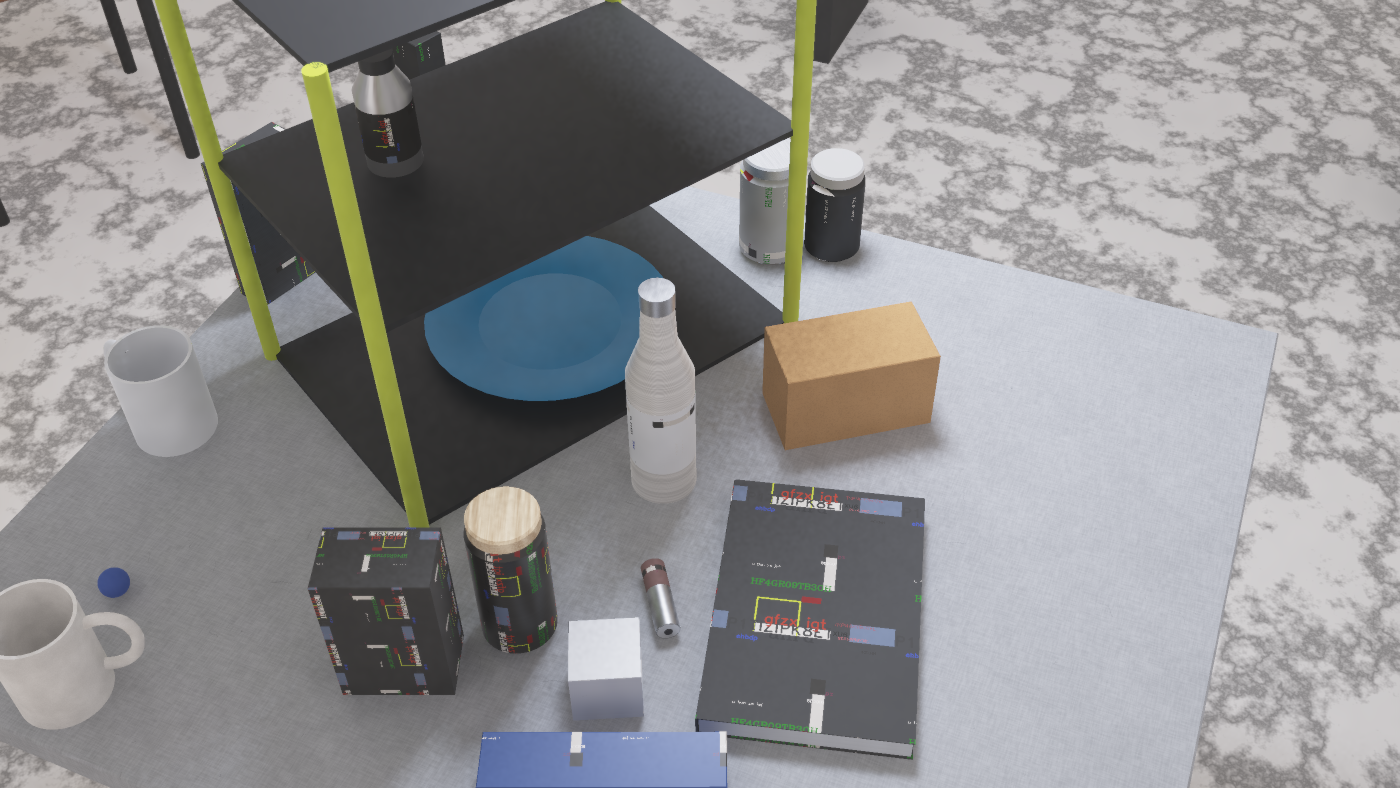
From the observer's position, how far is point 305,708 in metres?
1.152

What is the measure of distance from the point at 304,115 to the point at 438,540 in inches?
83.77

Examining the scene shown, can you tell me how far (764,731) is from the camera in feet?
3.674

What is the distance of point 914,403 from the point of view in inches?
52.85

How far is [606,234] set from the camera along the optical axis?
1.563 m

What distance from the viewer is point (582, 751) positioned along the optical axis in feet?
3.542

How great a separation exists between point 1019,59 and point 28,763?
2349 millimetres

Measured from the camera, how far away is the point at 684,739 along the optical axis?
1.086m

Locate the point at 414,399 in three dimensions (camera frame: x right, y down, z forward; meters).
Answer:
(-0.276, 0.005, 1.387)

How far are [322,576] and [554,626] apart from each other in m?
0.212

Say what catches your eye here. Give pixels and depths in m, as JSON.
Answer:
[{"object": "box", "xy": [387, 610], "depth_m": 1.077}, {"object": "jar", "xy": [764, 204], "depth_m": 1.471}]

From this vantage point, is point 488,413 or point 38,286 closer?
point 488,413

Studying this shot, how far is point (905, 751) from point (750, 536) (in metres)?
0.233

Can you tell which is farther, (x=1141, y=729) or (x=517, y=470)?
(x=517, y=470)

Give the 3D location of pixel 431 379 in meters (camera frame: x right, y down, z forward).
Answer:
(-0.264, -0.014, 1.406)

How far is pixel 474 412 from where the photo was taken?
1374 mm

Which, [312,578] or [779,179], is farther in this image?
[779,179]

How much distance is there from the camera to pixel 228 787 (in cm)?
110.3
